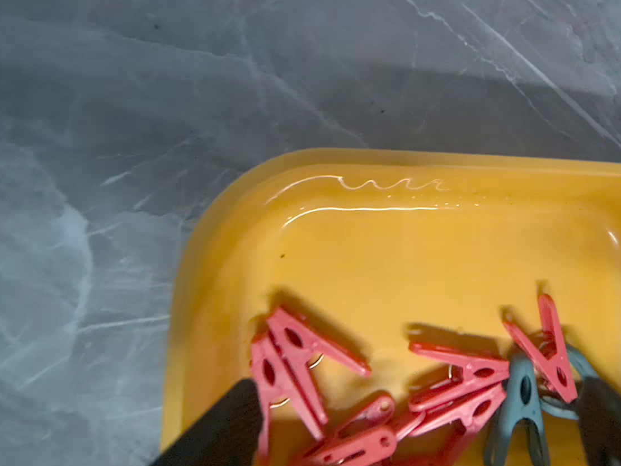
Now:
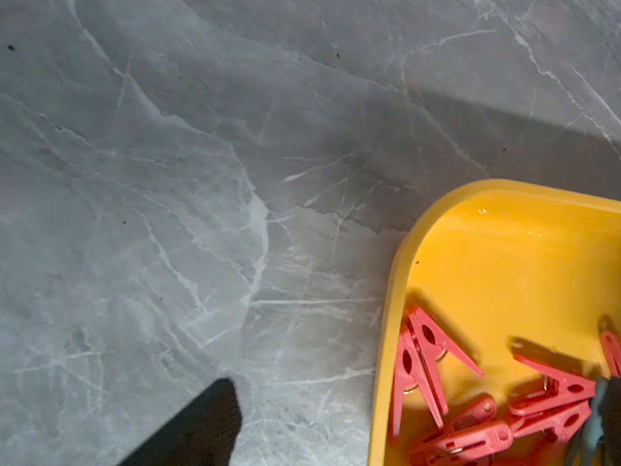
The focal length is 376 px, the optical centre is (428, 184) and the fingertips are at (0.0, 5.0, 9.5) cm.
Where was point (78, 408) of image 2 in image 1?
out of view
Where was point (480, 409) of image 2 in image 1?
[375, 409]
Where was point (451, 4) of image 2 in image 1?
out of view
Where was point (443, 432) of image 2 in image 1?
[323, 444]
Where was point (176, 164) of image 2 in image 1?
out of view
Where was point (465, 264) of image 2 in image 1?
[340, 249]
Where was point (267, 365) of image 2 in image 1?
[107, 397]
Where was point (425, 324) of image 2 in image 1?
[288, 327]
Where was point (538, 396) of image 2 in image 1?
[443, 386]
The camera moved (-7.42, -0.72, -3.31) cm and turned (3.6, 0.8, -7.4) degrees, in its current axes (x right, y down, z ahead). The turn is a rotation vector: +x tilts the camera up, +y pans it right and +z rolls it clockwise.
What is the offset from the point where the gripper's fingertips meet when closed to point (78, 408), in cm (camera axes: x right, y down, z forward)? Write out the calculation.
Same point in image 1: out of view, so can't triangulate
Depth ≈ 17.0 cm
Right of the camera ≈ -15.9 cm
Down from the camera ≈ 9.5 cm
From the fingertips = (right, down, depth) - fingertips = (-15.9, 9.5, 17.0) - (0.0, 5.0, 9.5) = (-15.9, 4.5, 7.5) cm
Between the fingers? no
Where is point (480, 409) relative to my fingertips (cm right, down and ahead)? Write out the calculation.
Same point in image 1: (375, 409)
Lens distortion: small
With the camera's turn undone = (375, 409) rotated by (-3.6, -0.8, 7.4) degrees = (336, 433)
Parallax in x = 336 - 480 = -144 px
Pixels from centre = 336 - 428 = -92 px
Depth = (focal length * move right - pixels from centre * move ahead) / parallax = (376 * (-7.42) - (-92) * (-3.31)) / (-144) = (-2789.92 - 304.52) / (-144) = -3094.44 / (-144) = 21.5 cm
Right of the camera ≈ 3.0 cm
Down from the camera ≈ 12.1 cm
From the fingertips = (right, down, depth) - fingertips = (3.0, 12.1, 21.5) - (0.0, 5.0, 9.5) = (3.0, 7.1, 12.0) cm
Between the fingers? no
